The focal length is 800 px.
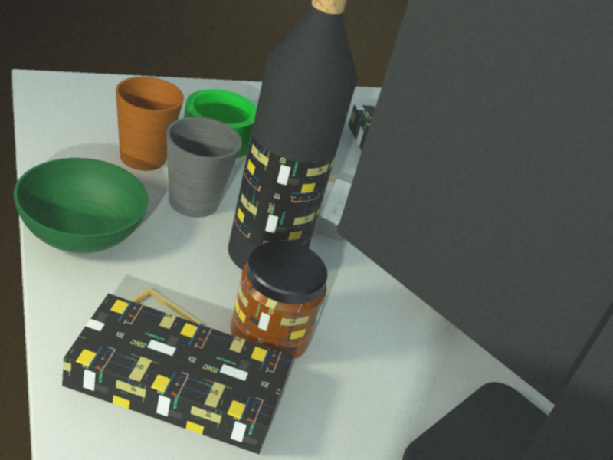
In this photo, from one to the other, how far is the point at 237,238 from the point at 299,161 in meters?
0.132

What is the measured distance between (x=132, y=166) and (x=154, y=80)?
0.107m

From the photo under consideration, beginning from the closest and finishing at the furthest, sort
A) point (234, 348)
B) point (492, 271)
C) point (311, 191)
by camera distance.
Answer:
point (492, 271) → point (234, 348) → point (311, 191)

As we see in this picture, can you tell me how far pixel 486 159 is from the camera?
636mm

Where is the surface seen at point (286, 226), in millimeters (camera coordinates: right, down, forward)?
(-20, -4, 821)

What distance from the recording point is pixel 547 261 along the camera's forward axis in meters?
0.626

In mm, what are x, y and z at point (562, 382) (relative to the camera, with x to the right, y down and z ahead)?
(209, 125, 652)

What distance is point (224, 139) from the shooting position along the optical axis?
0.922 m

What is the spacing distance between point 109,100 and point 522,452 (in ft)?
2.258

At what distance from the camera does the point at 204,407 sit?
667mm

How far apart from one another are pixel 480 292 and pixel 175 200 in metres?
0.385

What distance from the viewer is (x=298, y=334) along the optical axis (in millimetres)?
748

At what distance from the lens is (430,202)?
2.264 feet

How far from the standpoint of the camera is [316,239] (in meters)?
0.938

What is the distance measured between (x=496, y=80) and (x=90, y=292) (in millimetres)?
439

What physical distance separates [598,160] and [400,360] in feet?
1.061

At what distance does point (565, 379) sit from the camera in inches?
25.55

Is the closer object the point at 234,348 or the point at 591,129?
the point at 591,129

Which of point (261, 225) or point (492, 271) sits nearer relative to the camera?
point (492, 271)

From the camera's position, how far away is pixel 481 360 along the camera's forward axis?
2.751 ft

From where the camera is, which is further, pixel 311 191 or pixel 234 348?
pixel 311 191

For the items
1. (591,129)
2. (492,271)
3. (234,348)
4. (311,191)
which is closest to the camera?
(591,129)

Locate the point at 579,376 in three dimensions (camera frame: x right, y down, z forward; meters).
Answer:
(0.207, 0.111, 0.607)
